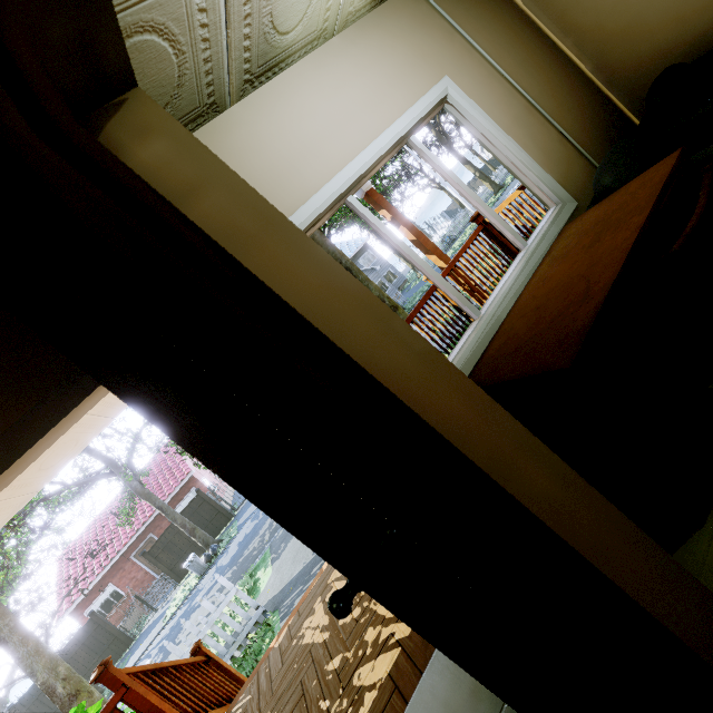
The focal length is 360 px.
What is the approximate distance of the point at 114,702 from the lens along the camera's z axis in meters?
2.85

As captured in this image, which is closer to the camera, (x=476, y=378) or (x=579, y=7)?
(x=476, y=378)

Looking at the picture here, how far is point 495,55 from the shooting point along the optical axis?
2.91 metres

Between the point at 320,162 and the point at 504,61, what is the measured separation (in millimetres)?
2013

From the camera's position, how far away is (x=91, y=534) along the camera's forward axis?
82.5ft

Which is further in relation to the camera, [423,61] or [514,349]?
[423,61]

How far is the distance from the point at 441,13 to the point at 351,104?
133 cm

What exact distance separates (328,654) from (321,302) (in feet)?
9.61

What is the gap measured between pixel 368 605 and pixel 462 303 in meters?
2.27

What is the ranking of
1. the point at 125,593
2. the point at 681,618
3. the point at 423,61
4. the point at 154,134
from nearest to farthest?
1. the point at 154,134
2. the point at 681,618
3. the point at 423,61
4. the point at 125,593

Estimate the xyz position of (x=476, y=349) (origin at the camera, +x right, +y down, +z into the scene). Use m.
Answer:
(0.74, -0.04, 2.21)

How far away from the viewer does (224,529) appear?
786 inches

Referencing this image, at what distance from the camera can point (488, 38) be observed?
2.93m

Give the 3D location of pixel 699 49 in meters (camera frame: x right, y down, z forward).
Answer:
(2.66, -2.38, 2.77)

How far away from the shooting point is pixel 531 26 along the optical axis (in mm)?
3139

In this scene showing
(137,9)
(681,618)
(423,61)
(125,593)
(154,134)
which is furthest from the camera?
(125,593)

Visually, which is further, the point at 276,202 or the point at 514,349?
the point at 276,202

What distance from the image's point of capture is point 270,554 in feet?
30.7

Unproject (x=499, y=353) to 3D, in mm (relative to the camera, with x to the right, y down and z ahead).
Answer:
(698, -14, 1739)

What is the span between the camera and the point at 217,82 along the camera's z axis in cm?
189

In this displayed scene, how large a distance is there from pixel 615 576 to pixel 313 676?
264 centimetres

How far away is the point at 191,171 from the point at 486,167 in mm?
55633

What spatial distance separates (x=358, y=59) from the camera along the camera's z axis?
2469 millimetres
